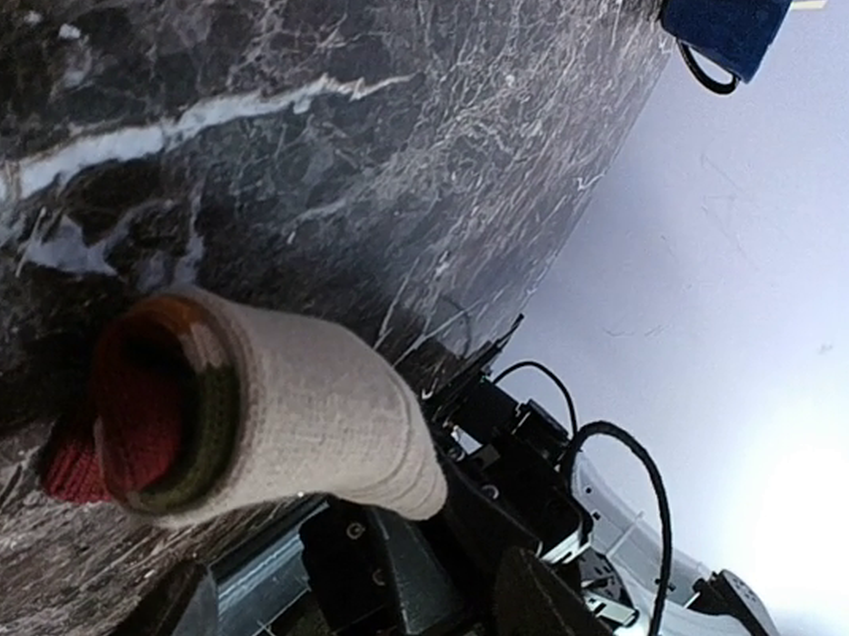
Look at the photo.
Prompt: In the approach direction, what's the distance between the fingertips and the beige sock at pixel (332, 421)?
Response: About 0.9 cm, forward only.

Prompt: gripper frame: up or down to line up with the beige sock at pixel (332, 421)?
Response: Go up.

